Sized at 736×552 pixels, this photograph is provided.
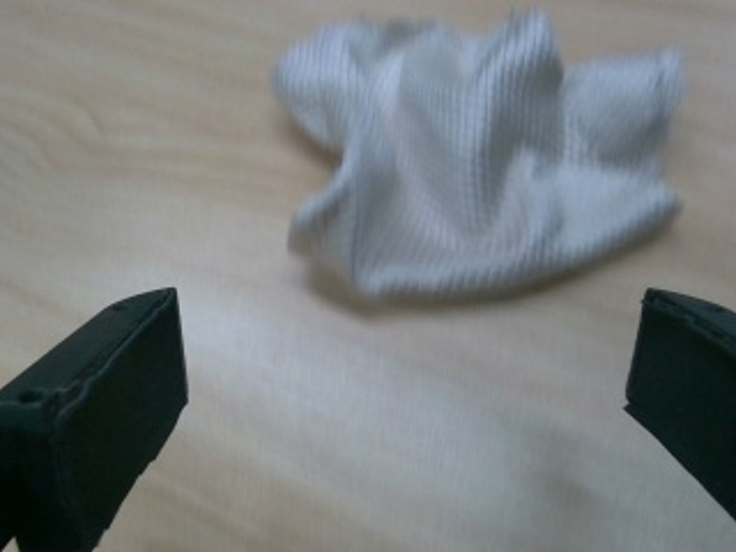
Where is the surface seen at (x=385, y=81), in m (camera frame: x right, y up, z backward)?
(0.006, 0.069, -0.178)

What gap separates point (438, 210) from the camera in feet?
0.548

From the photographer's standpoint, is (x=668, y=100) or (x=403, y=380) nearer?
(x=403, y=380)

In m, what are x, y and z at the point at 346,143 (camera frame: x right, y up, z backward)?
(-0.007, 0.045, -0.170)

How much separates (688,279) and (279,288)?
0.405ft

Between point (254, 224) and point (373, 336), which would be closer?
point (373, 336)

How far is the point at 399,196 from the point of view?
167mm

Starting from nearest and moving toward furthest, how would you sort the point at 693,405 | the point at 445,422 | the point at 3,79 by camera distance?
the point at 693,405
the point at 445,422
the point at 3,79

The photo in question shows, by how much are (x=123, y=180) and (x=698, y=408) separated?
0.197 metres

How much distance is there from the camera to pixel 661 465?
4.82 inches

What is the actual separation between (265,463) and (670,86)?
0.187 metres

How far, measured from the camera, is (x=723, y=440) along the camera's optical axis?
72mm

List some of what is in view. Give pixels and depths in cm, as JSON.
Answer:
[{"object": "crumpled white cloth", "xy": [491, 173], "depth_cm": 16.1}]

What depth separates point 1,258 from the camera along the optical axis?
181mm

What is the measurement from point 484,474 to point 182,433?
0.083 meters

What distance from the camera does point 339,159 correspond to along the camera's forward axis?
188 mm

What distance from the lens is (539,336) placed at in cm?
14.3

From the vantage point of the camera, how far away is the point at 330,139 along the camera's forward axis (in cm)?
18.2
